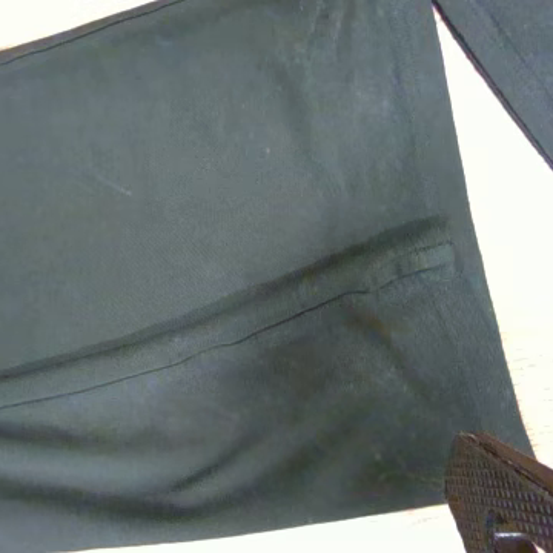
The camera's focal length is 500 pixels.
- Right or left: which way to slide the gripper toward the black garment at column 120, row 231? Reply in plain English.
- From what I can see, left.
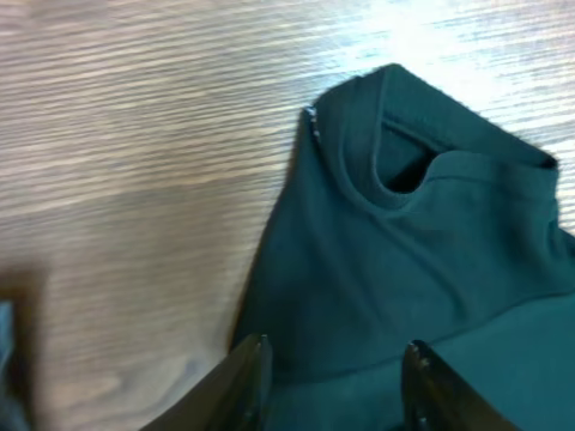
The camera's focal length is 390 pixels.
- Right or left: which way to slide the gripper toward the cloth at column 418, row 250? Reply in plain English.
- From what I can see, right.
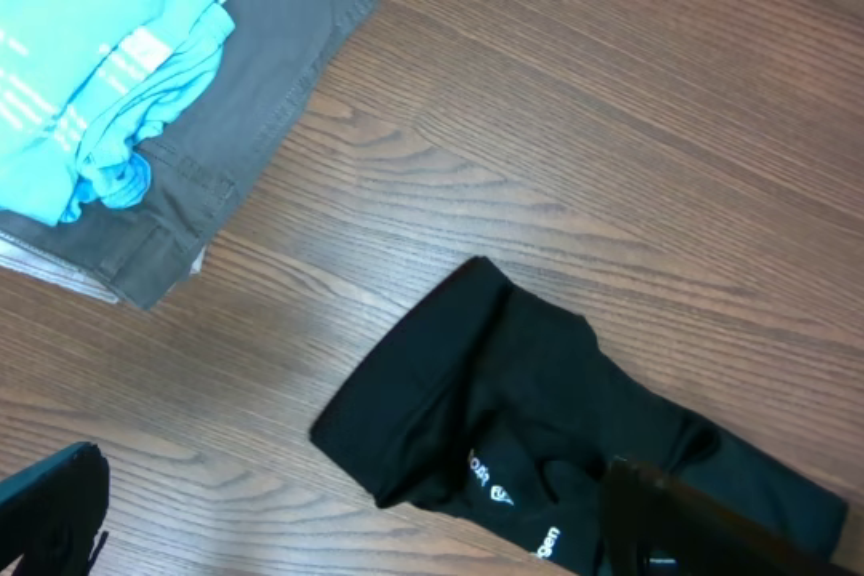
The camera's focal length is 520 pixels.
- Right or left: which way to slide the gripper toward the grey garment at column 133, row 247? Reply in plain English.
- From what I can see, left.
